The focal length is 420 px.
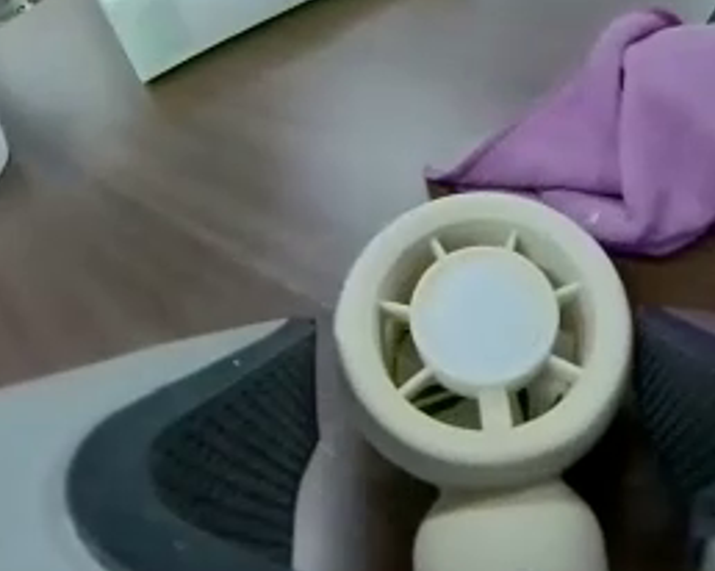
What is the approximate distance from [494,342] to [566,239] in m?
0.029

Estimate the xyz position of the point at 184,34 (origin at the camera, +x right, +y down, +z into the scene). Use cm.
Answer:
(-11.8, -14.5, 23.2)

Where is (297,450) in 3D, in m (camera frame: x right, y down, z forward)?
(-0.014, 0.037, 0.101)

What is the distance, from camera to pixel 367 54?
0.220m

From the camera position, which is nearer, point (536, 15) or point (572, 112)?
point (572, 112)

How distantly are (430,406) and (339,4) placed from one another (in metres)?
0.279

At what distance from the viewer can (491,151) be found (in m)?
0.139

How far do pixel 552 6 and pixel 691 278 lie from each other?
0.682ft

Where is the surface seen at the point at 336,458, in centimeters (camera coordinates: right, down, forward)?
(-0.7, 5.0, 13.0)

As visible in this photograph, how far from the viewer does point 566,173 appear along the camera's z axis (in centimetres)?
12.4

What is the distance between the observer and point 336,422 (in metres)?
0.135

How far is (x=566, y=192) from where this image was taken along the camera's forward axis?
127 millimetres

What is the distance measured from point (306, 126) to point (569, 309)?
0.508 ft

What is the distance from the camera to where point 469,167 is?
14.8cm

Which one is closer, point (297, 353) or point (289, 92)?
point (297, 353)

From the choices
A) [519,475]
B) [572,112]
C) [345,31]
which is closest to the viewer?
[519,475]

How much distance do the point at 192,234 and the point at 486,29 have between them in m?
0.200

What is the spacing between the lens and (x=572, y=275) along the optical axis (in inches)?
3.55

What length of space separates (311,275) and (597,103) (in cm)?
11.7

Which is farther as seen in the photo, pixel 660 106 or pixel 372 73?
pixel 372 73

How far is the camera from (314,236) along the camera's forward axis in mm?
167

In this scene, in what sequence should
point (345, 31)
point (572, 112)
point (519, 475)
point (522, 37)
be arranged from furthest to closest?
point (345, 31)
point (522, 37)
point (572, 112)
point (519, 475)

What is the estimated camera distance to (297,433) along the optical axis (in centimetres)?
9.9
